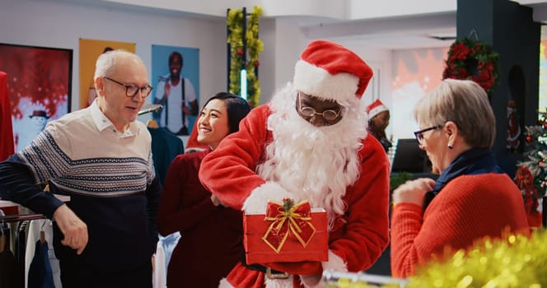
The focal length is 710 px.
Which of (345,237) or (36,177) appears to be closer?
(345,237)

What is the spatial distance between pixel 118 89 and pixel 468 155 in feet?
4.84

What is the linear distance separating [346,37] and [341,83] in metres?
9.24

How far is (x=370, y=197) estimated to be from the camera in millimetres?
2273

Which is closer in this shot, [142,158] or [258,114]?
[258,114]

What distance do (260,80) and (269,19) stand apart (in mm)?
872

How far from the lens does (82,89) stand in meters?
8.70

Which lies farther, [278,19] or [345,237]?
[278,19]

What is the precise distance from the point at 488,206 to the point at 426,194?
8.5 inches

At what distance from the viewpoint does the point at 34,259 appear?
2814 millimetres

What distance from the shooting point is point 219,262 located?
9.50 ft

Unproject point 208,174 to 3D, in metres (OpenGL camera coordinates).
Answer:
(-0.21, -0.10, -2.27)

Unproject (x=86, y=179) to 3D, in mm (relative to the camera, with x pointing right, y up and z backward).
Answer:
(-729, -140, -2781)

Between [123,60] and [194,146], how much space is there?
157 cm

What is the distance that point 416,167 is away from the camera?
7965mm

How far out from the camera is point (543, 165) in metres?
6.62

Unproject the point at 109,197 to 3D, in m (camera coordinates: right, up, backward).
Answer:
(-0.65, -0.21, -2.82)

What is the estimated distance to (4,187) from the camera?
2.59 m

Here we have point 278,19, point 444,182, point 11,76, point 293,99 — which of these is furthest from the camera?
point 278,19

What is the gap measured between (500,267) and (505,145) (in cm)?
792

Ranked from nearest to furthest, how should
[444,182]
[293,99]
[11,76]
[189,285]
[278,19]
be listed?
1. [444,182]
2. [293,99]
3. [189,285]
4. [11,76]
5. [278,19]

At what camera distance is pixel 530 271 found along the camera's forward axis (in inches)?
41.3

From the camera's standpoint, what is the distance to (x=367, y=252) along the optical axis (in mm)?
2234
